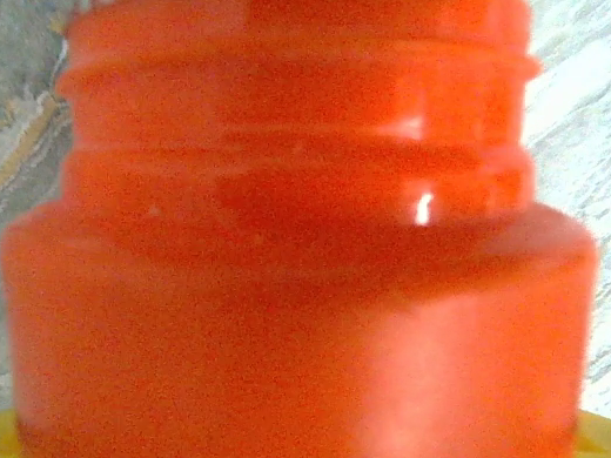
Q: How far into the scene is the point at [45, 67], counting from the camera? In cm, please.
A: 7.6
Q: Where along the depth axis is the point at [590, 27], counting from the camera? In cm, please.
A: 10.6
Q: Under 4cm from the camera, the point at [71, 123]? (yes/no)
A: no
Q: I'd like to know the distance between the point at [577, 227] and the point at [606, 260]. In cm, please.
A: 2.0
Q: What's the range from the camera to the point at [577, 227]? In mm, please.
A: 118
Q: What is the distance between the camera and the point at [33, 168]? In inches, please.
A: 3.2
